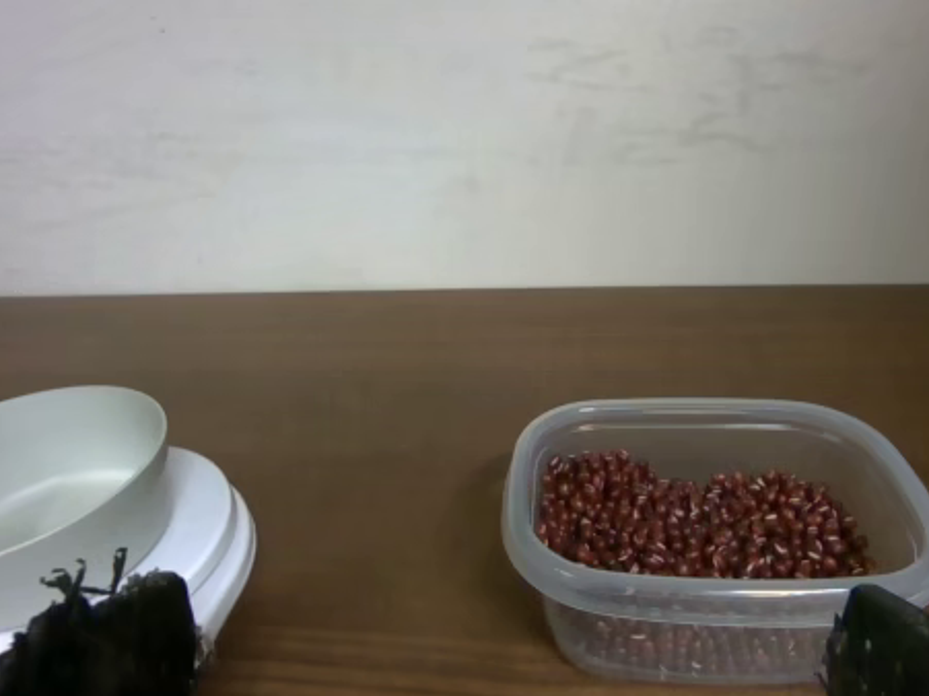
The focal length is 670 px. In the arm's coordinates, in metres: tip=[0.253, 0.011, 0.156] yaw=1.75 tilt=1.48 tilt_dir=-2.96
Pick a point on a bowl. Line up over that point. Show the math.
Bowl: at (11, 505)
Where the gripper would land: below the image
Gap right in the image ≈ -0.248 m
Gap up in the image ≈ 0.175 m
Image right, in the arm's axes = (cos(yaw), sin(yaw)) = (cos(1.75), sin(1.75)) = (-0.178, 0.984)
Image up, in the arm's axes = (-sin(yaw), cos(yaw)) = (-0.984, -0.178)
Move = gap right · image right + gap up · image up = -0.248 · (-0.178, 0.984) + 0.175 · (-0.984, -0.178) = (-0.128, -0.275) m
Target = tip + move = (0.253, 0.011) + (-0.128, -0.275) = (0.125, -0.264) m
Length of the move = √((-0.128)² + (-0.275)²) = 0.303 m
Lined up before the move (within 0.02 m)? 0.303 ≥ 0.02, so no
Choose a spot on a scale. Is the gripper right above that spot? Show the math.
Scale: at (207, 546)
Where the gripper would land: below the image
Gap right in the image ≈ -0.147 m
Gap up in the image ≈ 0.153 m
Image right, in the arm's axes = (cos(yaw), sin(yaw)) = (cos(1.75), sin(1.75)) = (-0.178, 0.984)
Image up, in the arm's axes = (-sin(yaw), cos(yaw)) = (-0.984, -0.178)
Move = gap right · image right + gap up · image up = -0.147 · (-0.178, 0.984) + 0.153 · (-0.984, -0.178) = (-0.124, -0.172) m
Target = tip + move = (0.253, 0.011) + (-0.124, -0.172) = (0.129, -0.161) m
Length of the move = √((-0.124)² + (-0.172)²) = 0.212 m
Lined up (within 0.02 m)? 0.212 ≥ 0.02, so no
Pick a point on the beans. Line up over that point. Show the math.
Beans: at (695, 513)
Where the gripper would land: below the image
Gap right in the image ≈ 0.068 m
Gap up in the image ≈ 0.154 m
Image right, in the arm's axes = (cos(yaw), sin(yaw)) = (cos(1.75), sin(1.75)) = (-0.178, 0.984)
Image up, in the arm's axes = (-sin(yaw), cos(yaw)) = (-0.984, -0.178)
Move = gap right · image right + gap up · image up = 0.068 · (-0.178, 0.984) + 0.154 · (-0.984, -0.178) = (-0.164, 0.040) m
Target = tip + move = (0.253, 0.011) + (-0.164, 0.040) = (0.089, 0.051) m
Length of the move = √((-0.164)² + 0.040²) = 0.169 m
Lined up before the move (within 0.02 m)? 0.169 ≥ 0.02, so no
